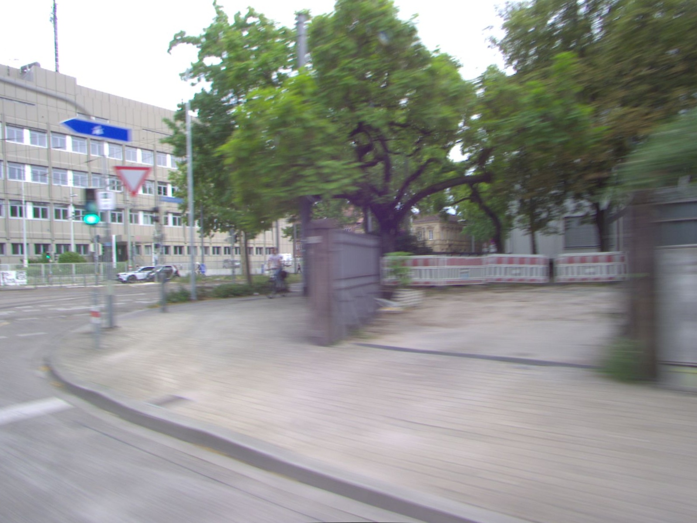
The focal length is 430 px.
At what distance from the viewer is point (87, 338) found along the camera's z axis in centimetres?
842

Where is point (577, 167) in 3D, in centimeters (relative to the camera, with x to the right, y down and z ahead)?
(923, -362, 1708)

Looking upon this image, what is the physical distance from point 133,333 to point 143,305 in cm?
812

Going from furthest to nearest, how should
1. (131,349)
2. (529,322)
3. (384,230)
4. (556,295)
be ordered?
(384,230), (556,295), (529,322), (131,349)

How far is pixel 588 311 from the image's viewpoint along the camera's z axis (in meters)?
8.72

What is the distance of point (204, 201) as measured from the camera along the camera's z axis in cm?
3980

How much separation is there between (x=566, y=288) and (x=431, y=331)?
7.31 metres

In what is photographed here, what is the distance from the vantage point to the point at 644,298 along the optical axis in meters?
4.43

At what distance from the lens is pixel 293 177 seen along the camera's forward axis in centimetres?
1231

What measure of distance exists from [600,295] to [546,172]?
431 inches

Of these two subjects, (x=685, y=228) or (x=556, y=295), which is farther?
(x=556, y=295)

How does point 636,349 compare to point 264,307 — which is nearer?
point 636,349

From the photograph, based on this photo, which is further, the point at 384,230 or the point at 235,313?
the point at 384,230

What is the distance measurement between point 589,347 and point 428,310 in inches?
167

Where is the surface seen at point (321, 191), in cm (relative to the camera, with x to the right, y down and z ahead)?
(-64, -162, 1032)

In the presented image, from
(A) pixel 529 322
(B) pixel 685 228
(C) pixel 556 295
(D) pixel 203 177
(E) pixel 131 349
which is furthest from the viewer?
(D) pixel 203 177

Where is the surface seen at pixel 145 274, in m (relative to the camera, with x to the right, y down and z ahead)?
(-18.86, 1.17, 40.22)

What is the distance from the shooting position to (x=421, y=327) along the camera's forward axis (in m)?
8.41

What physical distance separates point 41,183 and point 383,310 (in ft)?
209

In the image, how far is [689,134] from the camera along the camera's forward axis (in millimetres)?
4425

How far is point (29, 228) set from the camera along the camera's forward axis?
56463 mm

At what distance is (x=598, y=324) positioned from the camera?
24.7 ft

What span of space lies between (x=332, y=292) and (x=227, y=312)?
229 inches
